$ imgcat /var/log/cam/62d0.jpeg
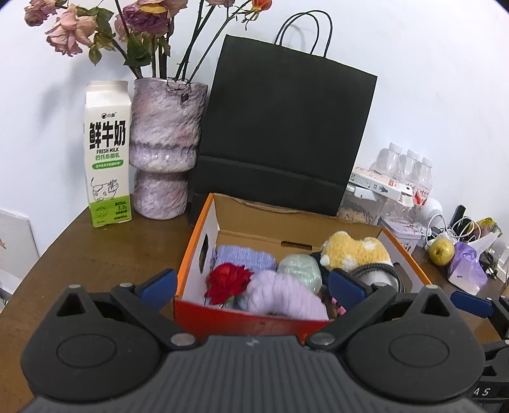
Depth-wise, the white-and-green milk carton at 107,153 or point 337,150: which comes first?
the white-and-green milk carton at 107,153
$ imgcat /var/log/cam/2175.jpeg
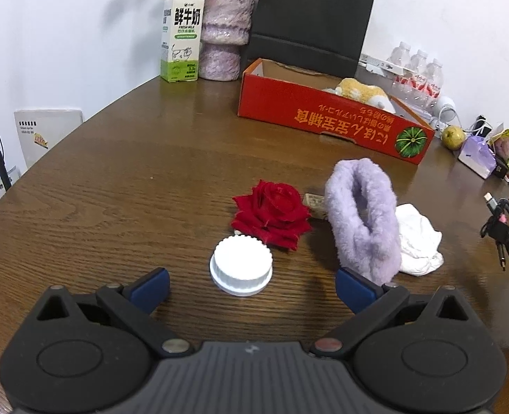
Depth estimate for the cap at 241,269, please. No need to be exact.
152 millimeters
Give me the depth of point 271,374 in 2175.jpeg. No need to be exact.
49 millimeters
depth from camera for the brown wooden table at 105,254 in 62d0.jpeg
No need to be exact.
285 millimeters
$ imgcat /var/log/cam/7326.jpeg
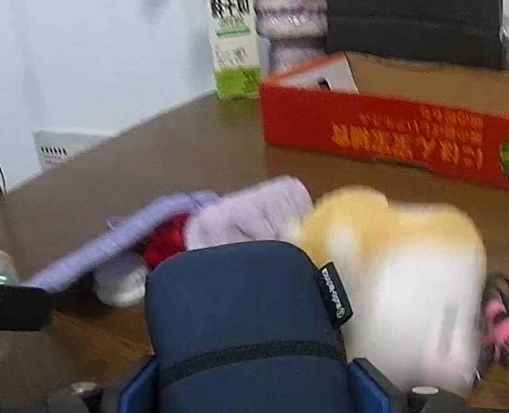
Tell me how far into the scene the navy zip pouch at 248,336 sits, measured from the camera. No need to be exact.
128 millimeters
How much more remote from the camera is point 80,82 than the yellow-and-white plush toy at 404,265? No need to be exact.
966 millimeters
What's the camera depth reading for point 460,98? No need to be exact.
594 millimeters
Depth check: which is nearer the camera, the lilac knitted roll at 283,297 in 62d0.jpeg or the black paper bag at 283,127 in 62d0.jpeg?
the lilac knitted roll
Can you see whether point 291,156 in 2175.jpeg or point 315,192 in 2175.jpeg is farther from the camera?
point 291,156 in 2175.jpeg
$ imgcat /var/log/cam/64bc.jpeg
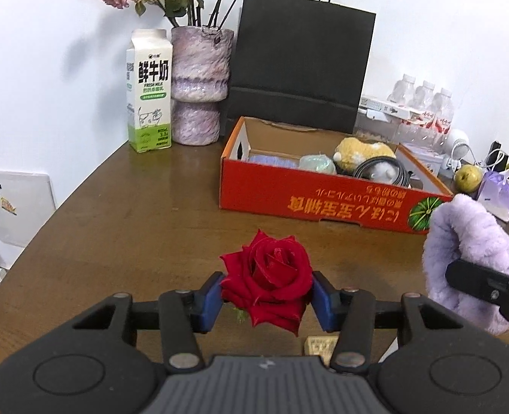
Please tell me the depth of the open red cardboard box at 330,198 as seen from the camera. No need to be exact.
341 millimeters
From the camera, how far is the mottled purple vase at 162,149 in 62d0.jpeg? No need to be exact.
331 millimeters
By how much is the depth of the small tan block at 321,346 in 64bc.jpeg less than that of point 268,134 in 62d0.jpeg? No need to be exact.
159 millimeters
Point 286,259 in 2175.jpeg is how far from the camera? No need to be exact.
185 millimeters
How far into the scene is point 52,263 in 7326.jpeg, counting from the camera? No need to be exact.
352 millimeters
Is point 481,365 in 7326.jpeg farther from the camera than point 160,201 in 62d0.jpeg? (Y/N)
N
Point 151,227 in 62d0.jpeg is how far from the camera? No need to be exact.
373 millimeters
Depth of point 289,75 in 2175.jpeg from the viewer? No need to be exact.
527 millimeters
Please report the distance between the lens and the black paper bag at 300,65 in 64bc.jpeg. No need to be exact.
475 millimeters
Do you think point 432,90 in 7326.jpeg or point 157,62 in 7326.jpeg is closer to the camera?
point 432,90 in 7326.jpeg
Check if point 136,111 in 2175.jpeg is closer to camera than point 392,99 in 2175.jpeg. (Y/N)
Y
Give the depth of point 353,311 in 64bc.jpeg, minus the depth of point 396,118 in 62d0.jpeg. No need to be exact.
-361 millimeters
